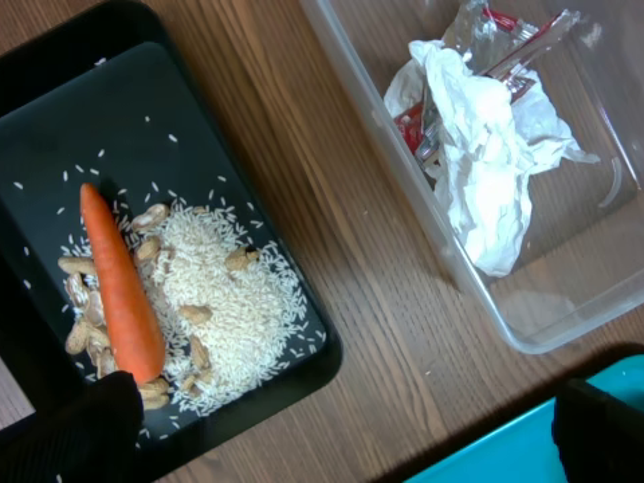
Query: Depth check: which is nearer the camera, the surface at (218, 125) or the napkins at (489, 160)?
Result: The napkins at (489, 160).
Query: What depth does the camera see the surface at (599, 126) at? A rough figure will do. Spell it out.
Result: Twelve inches.
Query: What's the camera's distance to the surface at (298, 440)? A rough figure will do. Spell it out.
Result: Thirteen inches.
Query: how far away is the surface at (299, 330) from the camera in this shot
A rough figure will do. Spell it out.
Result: Twelve inches.
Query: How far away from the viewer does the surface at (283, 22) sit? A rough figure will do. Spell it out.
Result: Twelve inches.
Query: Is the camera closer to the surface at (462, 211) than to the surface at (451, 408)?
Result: Yes.
